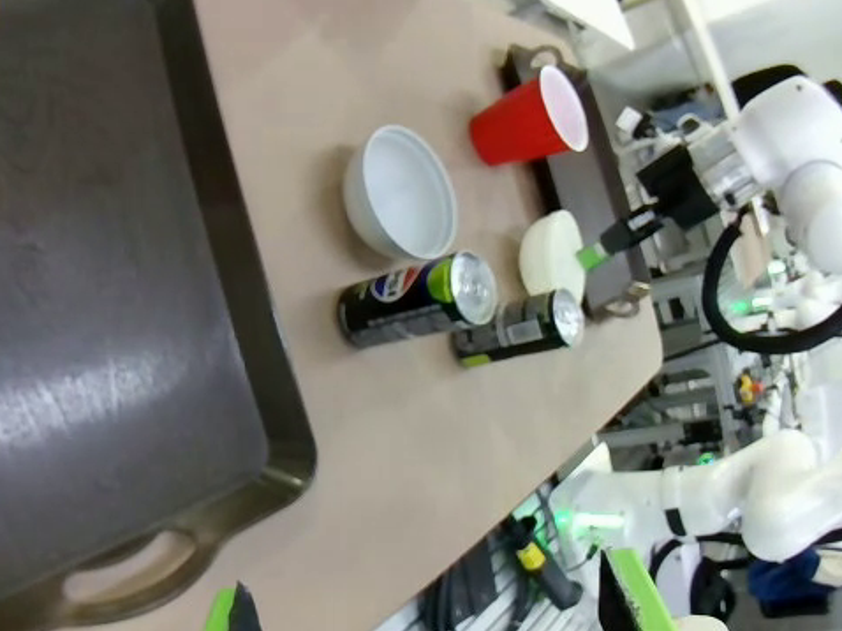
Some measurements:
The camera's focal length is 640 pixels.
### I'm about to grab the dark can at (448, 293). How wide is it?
50mm, roughly.

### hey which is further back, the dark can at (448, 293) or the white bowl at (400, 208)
The more distant is the white bowl.

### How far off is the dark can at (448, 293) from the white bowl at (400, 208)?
It comes to 160mm.

